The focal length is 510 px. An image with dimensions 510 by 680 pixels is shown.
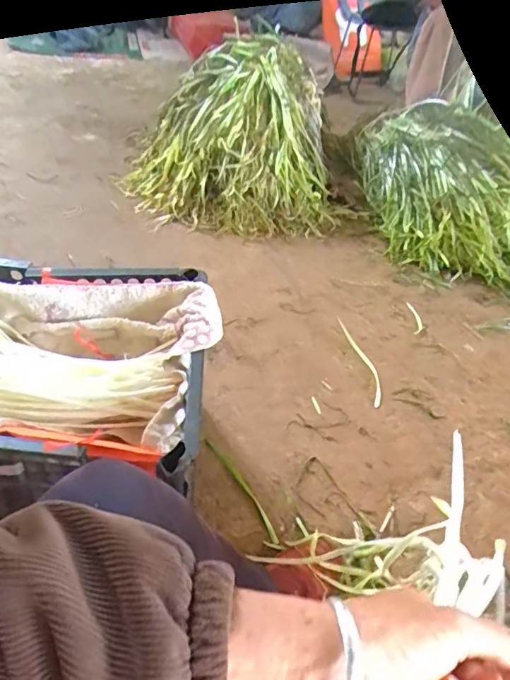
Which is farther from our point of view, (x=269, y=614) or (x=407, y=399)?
(x=407, y=399)

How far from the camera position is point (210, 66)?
1.573m

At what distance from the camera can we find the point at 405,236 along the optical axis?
1.373 meters

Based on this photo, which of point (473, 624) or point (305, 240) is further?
point (305, 240)

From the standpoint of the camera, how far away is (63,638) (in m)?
0.218

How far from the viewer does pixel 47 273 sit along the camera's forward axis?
0.724 m

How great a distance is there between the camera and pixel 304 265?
4.291 feet

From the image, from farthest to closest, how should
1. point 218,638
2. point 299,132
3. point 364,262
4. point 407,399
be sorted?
1. point 299,132
2. point 364,262
3. point 407,399
4. point 218,638

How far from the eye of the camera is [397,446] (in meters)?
0.876

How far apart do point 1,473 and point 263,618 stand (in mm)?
380

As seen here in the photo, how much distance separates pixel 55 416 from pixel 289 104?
127.0cm

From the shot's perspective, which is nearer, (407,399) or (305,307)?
(407,399)

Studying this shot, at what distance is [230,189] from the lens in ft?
4.586

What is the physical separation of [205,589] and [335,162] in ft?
5.379

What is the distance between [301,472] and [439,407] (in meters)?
0.320

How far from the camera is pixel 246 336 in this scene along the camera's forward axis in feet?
3.508

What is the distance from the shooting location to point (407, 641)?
0.815ft

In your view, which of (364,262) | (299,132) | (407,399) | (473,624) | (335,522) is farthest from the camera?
(299,132)

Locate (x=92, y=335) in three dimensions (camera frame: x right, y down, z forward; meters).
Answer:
(-0.219, -0.006, 0.682)

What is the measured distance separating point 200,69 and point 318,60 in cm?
119.3

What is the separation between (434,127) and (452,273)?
47.1cm

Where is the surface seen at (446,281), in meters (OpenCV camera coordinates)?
(0.488, -0.148, 1.292)

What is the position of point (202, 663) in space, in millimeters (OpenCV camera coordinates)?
(-24, 147, 231)
